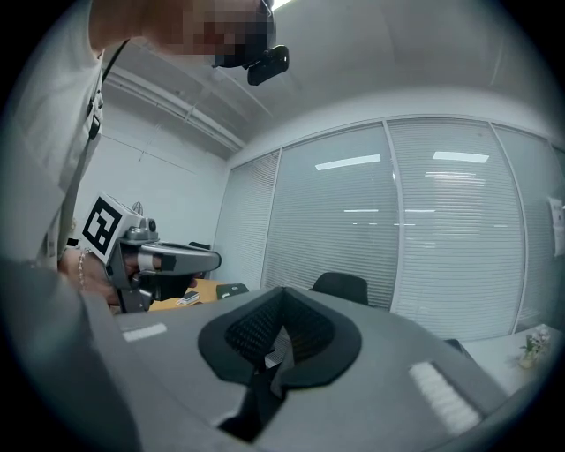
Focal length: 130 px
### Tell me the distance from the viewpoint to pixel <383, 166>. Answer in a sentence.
From the lens, pixel <383, 166> is about 30.7 in away.

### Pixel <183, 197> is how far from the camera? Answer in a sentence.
In this image, the depth of pixel <183, 197> is roughly 65.9 in.

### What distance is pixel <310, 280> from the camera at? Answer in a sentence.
The camera depth at pixel <310, 280> is 38.0 in.

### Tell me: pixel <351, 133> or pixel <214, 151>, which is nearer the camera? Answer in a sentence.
Between pixel <214, 151> and pixel <351, 133>, the nearer to the camera turns out to be pixel <351, 133>.

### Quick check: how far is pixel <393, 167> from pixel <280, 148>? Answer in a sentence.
The distance from pixel <393, 167> to pixel <280, 148> is 46.0 in.

